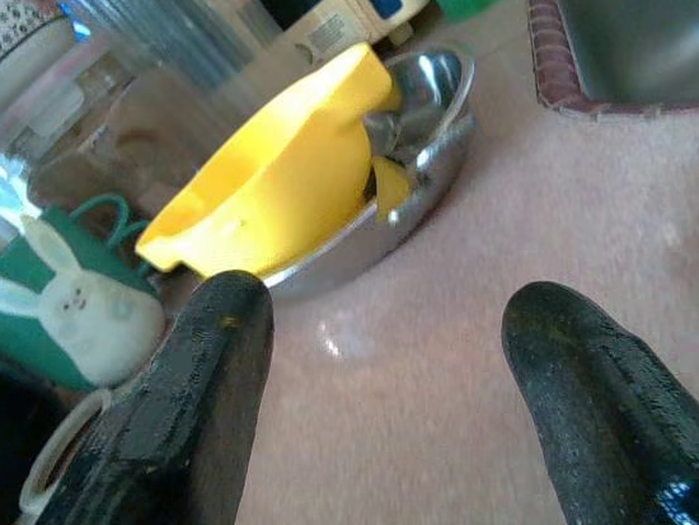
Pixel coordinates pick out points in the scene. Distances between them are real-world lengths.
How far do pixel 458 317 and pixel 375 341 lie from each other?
0.106 feet

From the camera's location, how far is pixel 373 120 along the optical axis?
22.4 centimetres

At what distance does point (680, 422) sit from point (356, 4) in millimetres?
350

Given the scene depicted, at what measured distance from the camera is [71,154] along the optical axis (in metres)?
0.310

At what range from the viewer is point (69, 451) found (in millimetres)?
277

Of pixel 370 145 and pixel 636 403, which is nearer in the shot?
pixel 636 403

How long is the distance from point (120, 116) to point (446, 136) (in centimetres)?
22.3

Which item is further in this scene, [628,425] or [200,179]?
[200,179]

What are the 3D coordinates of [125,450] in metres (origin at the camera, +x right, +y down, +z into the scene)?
(-0.025, 0.021, 0.057)

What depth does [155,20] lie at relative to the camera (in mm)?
315

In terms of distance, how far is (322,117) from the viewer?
194mm

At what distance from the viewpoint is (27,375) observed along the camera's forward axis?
30.7 cm

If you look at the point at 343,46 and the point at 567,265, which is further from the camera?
the point at 343,46

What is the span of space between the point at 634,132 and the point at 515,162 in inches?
1.64

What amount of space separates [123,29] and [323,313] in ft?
0.762

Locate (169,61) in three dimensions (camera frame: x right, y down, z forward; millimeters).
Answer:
(-113, -126, 323)

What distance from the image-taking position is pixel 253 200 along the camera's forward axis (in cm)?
18.9

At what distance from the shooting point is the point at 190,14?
0.319 metres

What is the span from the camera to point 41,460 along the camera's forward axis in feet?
0.873

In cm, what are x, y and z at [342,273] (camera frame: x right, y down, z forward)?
(-0.3, 0.5, 19.9)

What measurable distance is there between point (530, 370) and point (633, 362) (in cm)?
2.4

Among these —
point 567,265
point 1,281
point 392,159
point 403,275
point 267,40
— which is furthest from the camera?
point 267,40

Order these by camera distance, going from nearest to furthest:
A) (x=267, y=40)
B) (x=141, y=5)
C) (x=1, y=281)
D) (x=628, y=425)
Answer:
(x=628, y=425) < (x=1, y=281) < (x=141, y=5) < (x=267, y=40)
